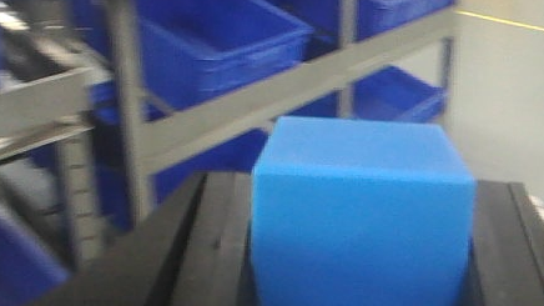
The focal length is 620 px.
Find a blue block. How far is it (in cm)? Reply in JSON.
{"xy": [363, 272], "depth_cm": 9.3}
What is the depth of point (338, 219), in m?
0.090
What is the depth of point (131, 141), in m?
1.120
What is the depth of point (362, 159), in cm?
9.2
